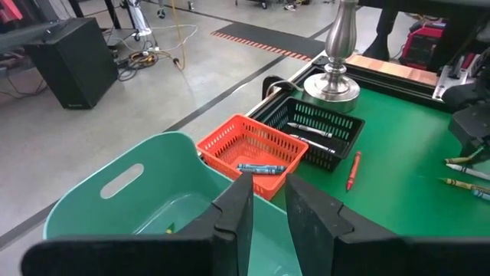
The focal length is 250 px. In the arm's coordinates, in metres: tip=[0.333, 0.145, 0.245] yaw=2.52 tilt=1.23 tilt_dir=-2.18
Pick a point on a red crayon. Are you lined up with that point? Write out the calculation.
Red crayon: pixel (353, 173)
Going straight down, the gripper lands: below the picture
Gap right in the picture ≈ 0.160 m
Gap up in the picture ≈ 0.212 m
Picture right, in the arm's axes = (cos(yaw), sin(yaw)) = (cos(2.52), sin(2.52)) = (-0.813, 0.582)
Picture up, in the arm's axes = (-sin(yaw), cos(yaw)) = (-0.582, -0.813)
Move = gap right · picture right + gap up · picture up = 0.160 · (-0.813, 0.582) + 0.212 · (-0.582, -0.813) = (-0.253, -0.079) m
Target = tip + move = (0.333, 0.145) + (-0.253, -0.079) = (0.080, 0.066) m
Distance to move = √((-0.253)² + (-0.079)²) = 0.265 m
Lined up (within 0.02 m)? 0.265 ≥ 0.02, so no
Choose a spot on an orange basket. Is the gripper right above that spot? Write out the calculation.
Orange basket: pixel (243, 142)
Going straight down, the gripper lands: below the picture
Gap right in the picture ≈ -0.025 m
Gap up in the picture ≈ 0.296 m
Picture right, in the arm's axes = (cos(yaw), sin(yaw)) = (cos(2.52), sin(2.52)) = (-0.813, 0.582)
Picture up, in the arm's axes = (-sin(yaw), cos(yaw)) = (-0.582, -0.813)
Move = gap right · picture right + gap up · picture up = -0.025 · (-0.813, 0.582) + 0.296 · (-0.582, -0.813) = (-0.152, -0.255) m
Target = tip + move = (0.333, 0.145) + (-0.152, -0.255) = (0.181, -0.110) m
Distance to move = √((-0.152)² + (-0.255)²) = 0.297 m
Lined up (within 0.02 m)? 0.297 ≥ 0.02, so no
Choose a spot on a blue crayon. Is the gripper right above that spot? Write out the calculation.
Blue crayon: pixel (271, 168)
Going straight down, the gripper lands: below the picture
Gap right in the picture ≈ 0.023 m
Gap up in the picture ≈ 0.226 m
Picture right, in the arm's axes = (cos(yaw), sin(yaw)) = (cos(2.52), sin(2.52)) = (-0.813, 0.582)
Picture up, in the arm's axes = (-sin(yaw), cos(yaw)) = (-0.582, -0.813)
Move = gap right · picture right + gap up · picture up = 0.023 · (-0.813, 0.582) + 0.226 · (-0.582, -0.813) = (-0.150, -0.170) m
Target = tip + move = (0.333, 0.145) + (-0.150, -0.170) = (0.183, -0.025) m
Distance to move = √((-0.150)² + (-0.170)²) = 0.227 m
Lined up (within 0.02 m)? 0.227 ≥ 0.02, so no
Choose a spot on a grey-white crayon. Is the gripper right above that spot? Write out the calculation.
Grey-white crayon: pixel (293, 125)
Going straight down, the gripper lands: below the picture
Gap right in the picture ≈ 0.077 m
Gap up in the picture ≈ 0.341 m
Picture right, in the arm's axes = (cos(yaw), sin(yaw)) = (cos(2.52), sin(2.52)) = (-0.813, 0.582)
Picture up, in the arm's axes = (-sin(yaw), cos(yaw)) = (-0.582, -0.813)
Move = gap right · picture right + gap up · picture up = 0.077 · (-0.813, 0.582) + 0.341 · (-0.582, -0.813) = (-0.261, -0.232) m
Target = tip + move = (0.333, 0.145) + (-0.261, -0.232) = (0.072, -0.087) m
Distance to move = √((-0.261)² + (-0.232)²) = 0.349 m
Lined up (within 0.02 m)? 0.349 ≥ 0.02, so no
